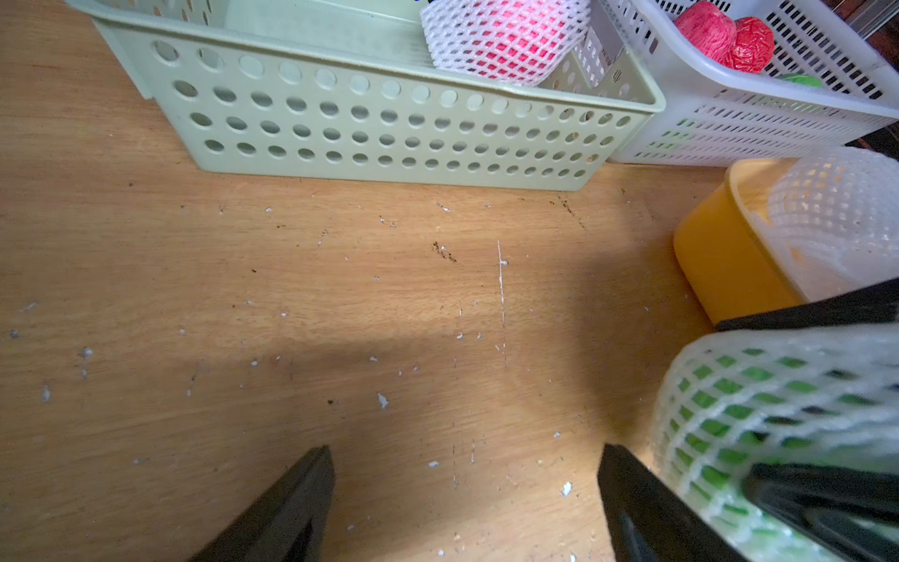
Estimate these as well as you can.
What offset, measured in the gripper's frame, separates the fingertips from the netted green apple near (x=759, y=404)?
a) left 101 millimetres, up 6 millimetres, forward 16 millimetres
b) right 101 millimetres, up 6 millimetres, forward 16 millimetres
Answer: b)
